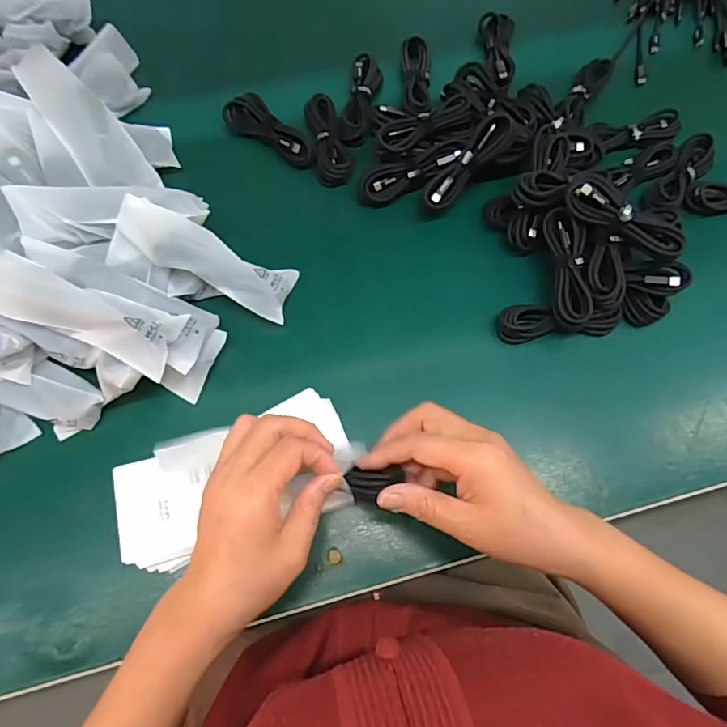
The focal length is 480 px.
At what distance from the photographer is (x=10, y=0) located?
1.686 ft

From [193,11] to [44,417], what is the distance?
51.1cm

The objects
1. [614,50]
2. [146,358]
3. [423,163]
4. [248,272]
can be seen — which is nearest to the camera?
[146,358]

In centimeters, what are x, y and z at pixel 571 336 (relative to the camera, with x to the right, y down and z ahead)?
(19.1, -2.5, 44.1)

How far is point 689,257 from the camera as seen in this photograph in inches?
17.85

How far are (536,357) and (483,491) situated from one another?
0.631 ft

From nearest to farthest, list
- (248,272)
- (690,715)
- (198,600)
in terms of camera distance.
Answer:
1. (690,715)
2. (198,600)
3. (248,272)

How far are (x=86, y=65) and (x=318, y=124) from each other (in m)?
0.24

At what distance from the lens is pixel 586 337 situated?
43.9 centimetres

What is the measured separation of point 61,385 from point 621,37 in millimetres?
709

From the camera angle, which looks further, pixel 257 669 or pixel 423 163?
pixel 423 163

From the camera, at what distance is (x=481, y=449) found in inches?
11.36

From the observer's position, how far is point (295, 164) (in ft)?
1.62

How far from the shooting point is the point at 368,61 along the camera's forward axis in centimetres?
52.3

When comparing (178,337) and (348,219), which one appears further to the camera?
(348,219)

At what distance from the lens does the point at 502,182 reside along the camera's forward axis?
493 mm

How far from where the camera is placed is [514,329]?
0.42m

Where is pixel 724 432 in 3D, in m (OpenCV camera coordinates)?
(0.306, 0.059, 0.408)

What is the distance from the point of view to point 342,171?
1.566 ft

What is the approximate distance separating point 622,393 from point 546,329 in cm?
8.7

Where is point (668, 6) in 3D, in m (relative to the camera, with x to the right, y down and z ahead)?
(0.371, -0.434, 0.585)

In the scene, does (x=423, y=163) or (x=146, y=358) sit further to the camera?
(x=423, y=163)

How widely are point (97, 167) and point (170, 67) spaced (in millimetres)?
207
